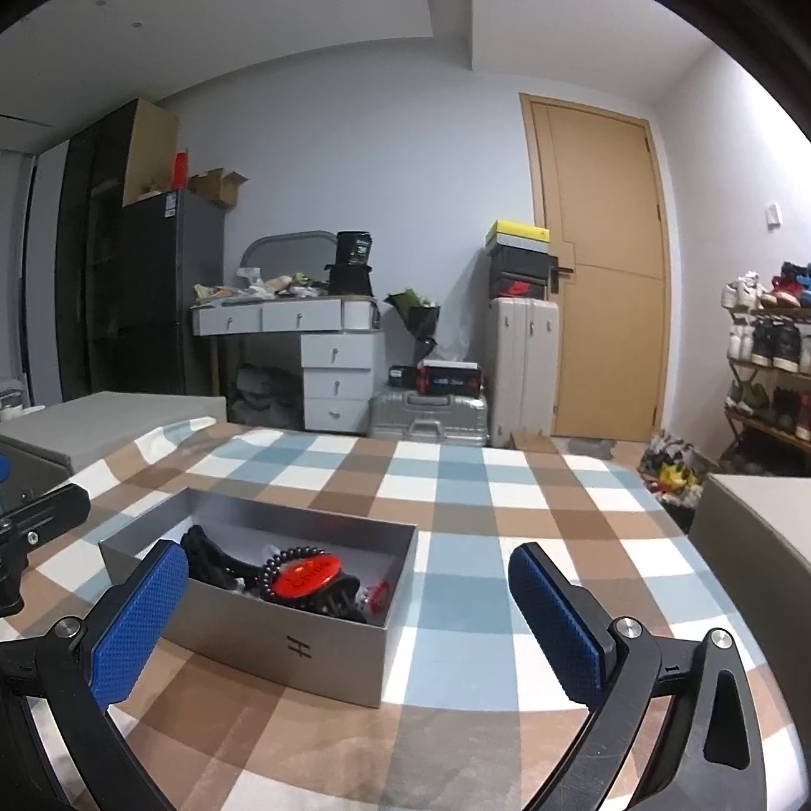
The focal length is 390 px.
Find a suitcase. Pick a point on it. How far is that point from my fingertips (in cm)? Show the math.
Where the fingertips would meet: pixel (353, 538), depth ≈ 12.9 cm
Suitcase: pixel (400, 415), depth ≈ 149.7 cm
Forward = object depth − fingertip depth = 149.7 − 12.9 = 136.8 cm
Right of the fingertips ≈ 19.6 cm
Down from the fingertips ≈ -10.4 cm
Total distance = √(forward² + right² + down²) = √(136.8² + 19.6² + (-10.4)²) = 138.6 cm
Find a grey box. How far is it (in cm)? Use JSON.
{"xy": [341, 660], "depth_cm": 15.8}
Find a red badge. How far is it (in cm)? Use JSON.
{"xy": [307, 576], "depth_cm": 21.1}
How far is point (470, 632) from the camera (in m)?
0.22
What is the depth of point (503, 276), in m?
1.54
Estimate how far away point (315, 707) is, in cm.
16.5
